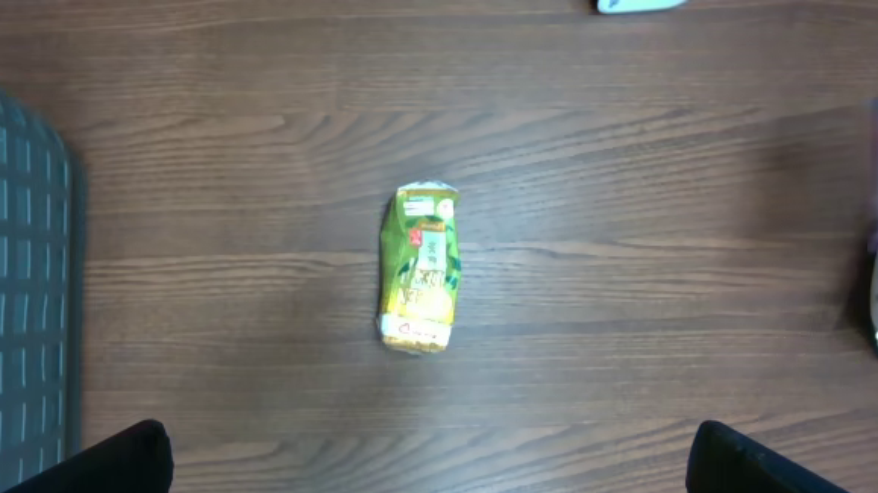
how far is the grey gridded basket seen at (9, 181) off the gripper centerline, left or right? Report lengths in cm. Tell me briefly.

From here, 27.6 cm left.

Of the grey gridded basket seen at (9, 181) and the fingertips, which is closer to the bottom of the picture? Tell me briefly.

The fingertips are closer to the bottom edge than the grey gridded basket seen at (9, 181).

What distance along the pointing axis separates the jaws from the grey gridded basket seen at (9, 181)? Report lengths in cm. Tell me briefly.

25.1 cm forward.

